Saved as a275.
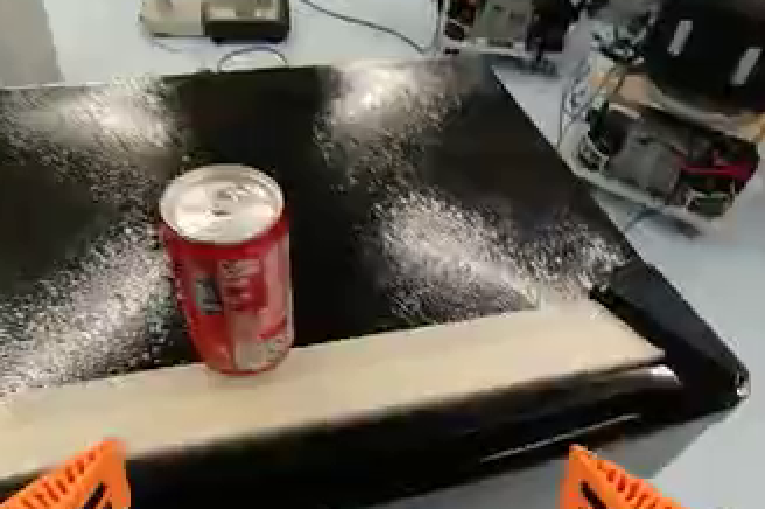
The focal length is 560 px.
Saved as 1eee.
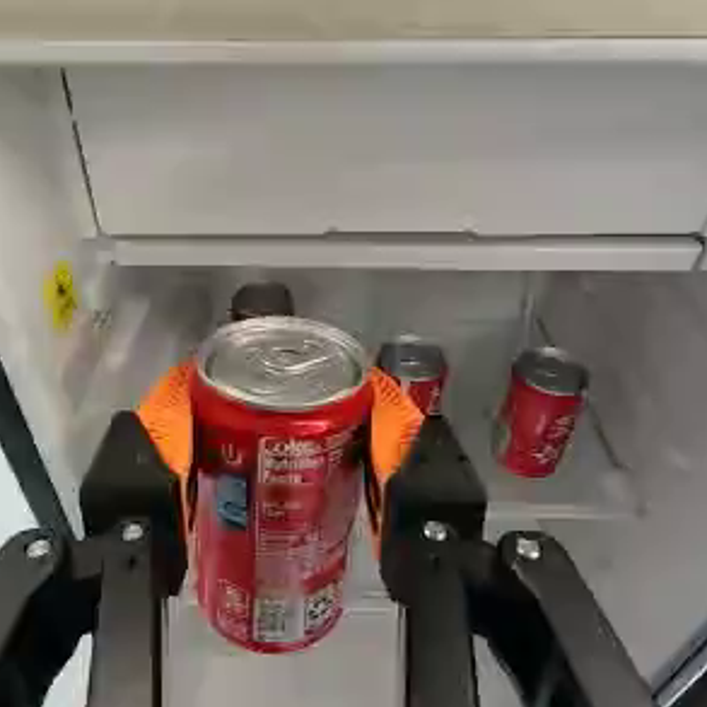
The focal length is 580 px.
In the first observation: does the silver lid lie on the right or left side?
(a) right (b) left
b
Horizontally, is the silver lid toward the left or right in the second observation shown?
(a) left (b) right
b
